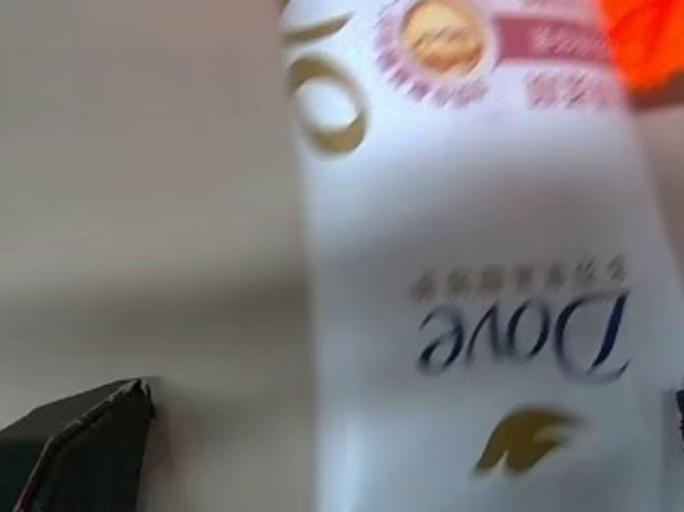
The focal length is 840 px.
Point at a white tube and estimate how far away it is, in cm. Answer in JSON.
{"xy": [464, 277], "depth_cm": 9.7}
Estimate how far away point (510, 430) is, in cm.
9.6
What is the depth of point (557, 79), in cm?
10.5
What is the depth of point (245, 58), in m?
0.121
